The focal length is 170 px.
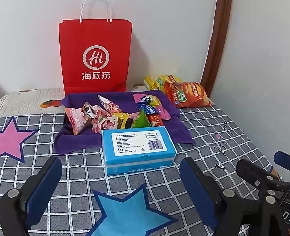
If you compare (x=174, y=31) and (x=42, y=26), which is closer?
(x=42, y=26)

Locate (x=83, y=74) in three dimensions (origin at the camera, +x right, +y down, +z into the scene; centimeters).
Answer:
(-19.9, -14.4, 50.6)

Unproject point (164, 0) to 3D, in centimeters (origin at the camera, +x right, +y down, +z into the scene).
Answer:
(9.9, -47.0, 54.5)

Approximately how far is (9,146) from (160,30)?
685mm

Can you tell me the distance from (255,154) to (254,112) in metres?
0.240

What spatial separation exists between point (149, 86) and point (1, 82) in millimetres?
629

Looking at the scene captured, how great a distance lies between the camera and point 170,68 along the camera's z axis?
755 mm

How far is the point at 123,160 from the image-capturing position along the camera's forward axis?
325 mm

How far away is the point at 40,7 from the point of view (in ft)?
1.293

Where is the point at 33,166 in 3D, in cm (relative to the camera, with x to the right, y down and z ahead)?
(-25.0, 11.6, 30.6)

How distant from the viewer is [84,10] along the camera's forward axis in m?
0.469

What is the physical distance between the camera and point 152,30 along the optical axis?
0.612 meters

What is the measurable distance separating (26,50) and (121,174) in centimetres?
55.0

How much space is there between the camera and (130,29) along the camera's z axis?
46.4 cm

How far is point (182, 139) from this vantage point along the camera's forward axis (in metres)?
0.453

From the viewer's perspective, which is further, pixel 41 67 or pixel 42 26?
pixel 41 67

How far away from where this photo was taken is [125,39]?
477 millimetres

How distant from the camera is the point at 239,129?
56.3 cm

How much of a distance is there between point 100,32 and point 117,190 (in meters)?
0.429

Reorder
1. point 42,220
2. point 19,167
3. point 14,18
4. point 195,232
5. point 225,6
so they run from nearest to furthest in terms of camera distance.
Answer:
point 42,220, point 195,232, point 19,167, point 14,18, point 225,6

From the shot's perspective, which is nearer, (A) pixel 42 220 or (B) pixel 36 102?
(A) pixel 42 220

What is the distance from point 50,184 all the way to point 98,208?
229 mm

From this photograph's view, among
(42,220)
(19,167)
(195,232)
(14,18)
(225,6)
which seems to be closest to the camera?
(42,220)
